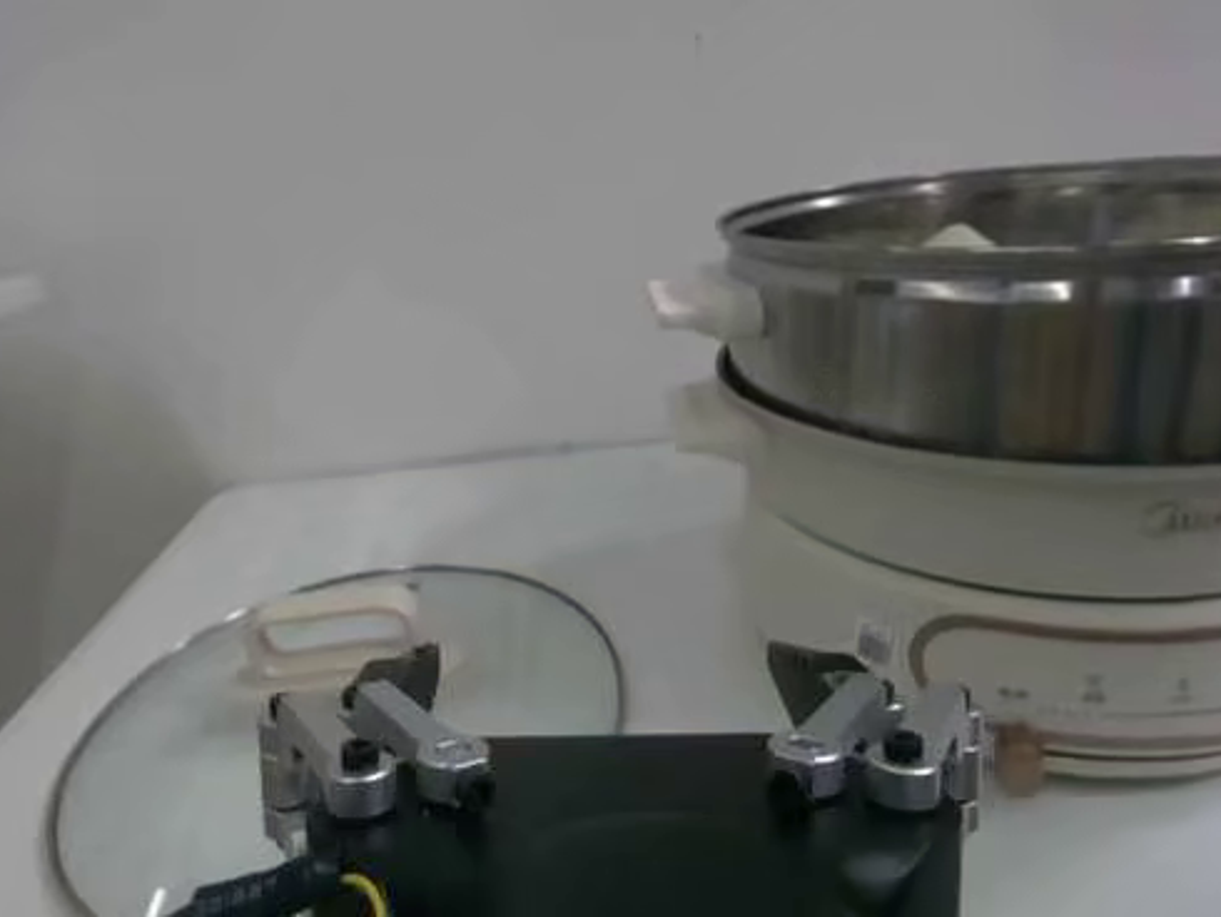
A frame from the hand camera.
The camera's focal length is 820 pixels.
- Give me the width of the pale handle near 708,305, please. Answer in inches.
= 2.0
- What's the distance from my viewpoint to the pale handle near 708,305? Answer in inches.
= 14.2
- What distance separates the pale handle near 708,305 from the lid near 153,821? Answer in inches.
= 13.5
